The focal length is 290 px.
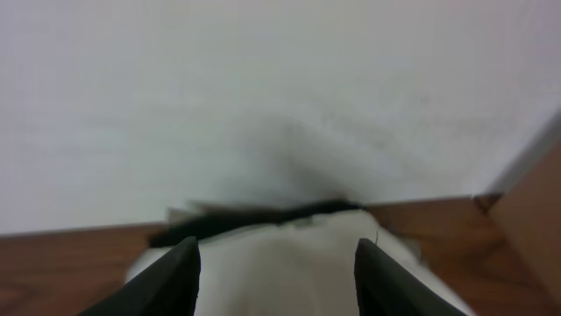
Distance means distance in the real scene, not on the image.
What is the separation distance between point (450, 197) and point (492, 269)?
0.098m

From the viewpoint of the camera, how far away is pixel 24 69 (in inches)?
7.34

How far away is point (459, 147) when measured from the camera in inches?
12.38

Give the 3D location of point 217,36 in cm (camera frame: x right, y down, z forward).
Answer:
(-4.1, -8.2, 19.2)

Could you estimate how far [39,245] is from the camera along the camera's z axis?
299mm

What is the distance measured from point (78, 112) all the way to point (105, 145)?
0.113 feet

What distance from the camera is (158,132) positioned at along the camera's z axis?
0.238 m

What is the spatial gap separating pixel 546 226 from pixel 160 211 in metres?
0.422

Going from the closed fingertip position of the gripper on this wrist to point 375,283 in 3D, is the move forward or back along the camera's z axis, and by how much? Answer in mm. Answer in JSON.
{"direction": "back", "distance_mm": 18}

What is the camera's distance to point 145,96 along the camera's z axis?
0.702ft

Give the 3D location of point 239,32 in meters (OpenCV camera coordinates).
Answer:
(-0.026, -0.084, 0.193)

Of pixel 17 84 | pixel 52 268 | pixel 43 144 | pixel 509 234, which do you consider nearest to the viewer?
pixel 17 84

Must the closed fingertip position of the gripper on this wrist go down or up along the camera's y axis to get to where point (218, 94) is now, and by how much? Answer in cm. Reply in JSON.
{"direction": "up", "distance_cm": 8.4}

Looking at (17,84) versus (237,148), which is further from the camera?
(237,148)

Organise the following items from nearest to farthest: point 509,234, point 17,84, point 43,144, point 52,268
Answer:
point 17,84
point 43,144
point 52,268
point 509,234

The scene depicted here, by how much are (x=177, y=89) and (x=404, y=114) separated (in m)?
0.203

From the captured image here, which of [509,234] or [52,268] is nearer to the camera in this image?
[52,268]

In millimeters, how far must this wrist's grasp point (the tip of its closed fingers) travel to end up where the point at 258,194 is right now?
222

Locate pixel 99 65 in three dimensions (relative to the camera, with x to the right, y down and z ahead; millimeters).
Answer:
(-122, -62, 193)

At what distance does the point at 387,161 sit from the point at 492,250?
0.553ft

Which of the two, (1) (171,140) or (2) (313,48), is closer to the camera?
(2) (313,48)

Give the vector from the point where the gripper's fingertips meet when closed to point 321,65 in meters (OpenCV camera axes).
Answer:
(0.034, -0.105, 0.125)

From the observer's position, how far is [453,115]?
0.279m

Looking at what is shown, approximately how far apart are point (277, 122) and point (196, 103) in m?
0.070

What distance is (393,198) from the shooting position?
1.191 feet

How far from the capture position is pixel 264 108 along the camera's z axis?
0.239 m

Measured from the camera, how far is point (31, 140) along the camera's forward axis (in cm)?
22.4
